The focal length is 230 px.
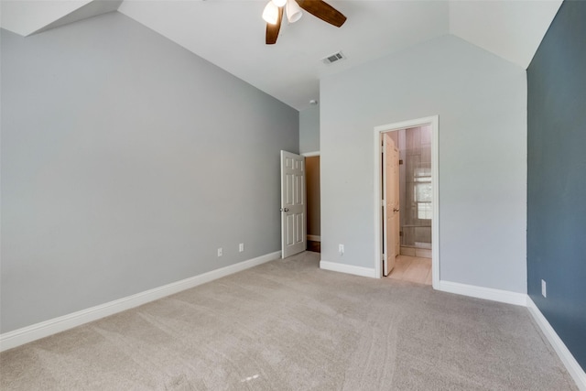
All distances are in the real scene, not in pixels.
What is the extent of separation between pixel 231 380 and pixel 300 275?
1.96 m

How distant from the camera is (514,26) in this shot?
1964 mm

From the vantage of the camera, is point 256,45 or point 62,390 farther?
point 256,45

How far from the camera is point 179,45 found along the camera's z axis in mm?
2850

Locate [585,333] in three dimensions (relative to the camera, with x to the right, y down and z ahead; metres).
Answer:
(1.63, 0.77, 1.28)

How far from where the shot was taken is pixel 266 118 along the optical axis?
411 centimetres

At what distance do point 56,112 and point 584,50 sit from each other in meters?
3.76

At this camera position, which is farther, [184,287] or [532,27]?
[184,287]

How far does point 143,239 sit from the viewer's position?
2.51 meters

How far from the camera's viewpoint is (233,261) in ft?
11.4

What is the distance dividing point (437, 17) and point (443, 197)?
192cm

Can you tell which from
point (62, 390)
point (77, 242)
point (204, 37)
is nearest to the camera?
point (62, 390)

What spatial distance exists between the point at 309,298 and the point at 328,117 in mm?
2589

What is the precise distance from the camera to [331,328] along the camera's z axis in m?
1.96

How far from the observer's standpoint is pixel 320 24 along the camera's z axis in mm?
2484

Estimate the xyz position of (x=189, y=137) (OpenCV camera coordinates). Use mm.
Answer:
(-1328, -737, 2941)

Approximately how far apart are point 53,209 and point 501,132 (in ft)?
14.1

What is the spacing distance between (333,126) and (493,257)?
8.28 feet

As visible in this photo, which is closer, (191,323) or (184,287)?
(191,323)

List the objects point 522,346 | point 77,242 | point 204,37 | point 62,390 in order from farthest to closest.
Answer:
point 204,37
point 77,242
point 522,346
point 62,390

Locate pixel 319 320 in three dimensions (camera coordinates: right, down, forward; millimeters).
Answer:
(237, 1130, 2088)

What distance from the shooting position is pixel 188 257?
2910mm

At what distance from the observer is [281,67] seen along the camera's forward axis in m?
3.34
